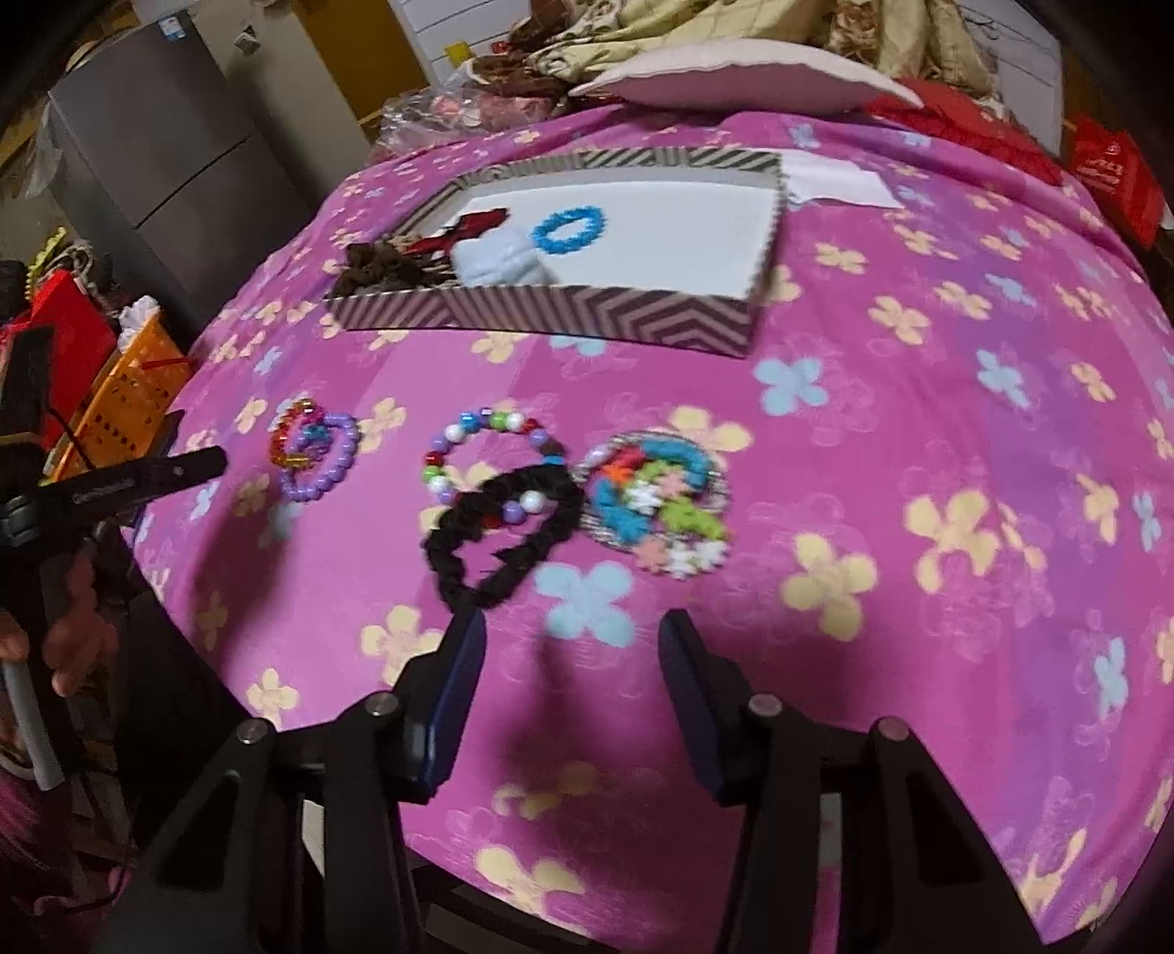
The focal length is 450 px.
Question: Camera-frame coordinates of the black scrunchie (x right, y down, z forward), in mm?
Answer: (-43, 10, 184)

